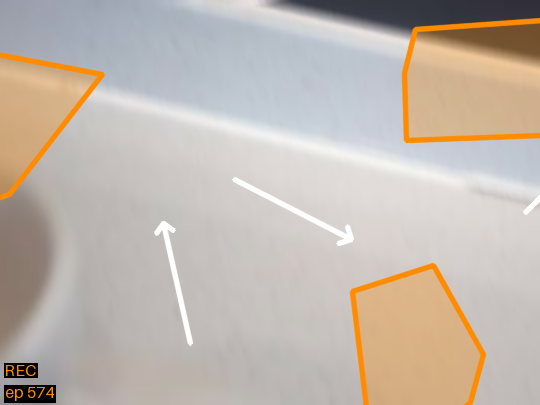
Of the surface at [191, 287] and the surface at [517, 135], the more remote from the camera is the surface at [517, 135].
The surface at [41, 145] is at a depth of 12 inches.
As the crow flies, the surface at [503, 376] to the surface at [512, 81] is 5 inches.
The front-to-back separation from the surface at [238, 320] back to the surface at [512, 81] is 2 inches.
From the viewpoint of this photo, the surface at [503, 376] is 8 inches away.
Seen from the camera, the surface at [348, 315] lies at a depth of 9 inches.
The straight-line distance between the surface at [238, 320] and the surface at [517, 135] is 6 inches.
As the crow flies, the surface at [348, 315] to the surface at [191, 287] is 2 inches.
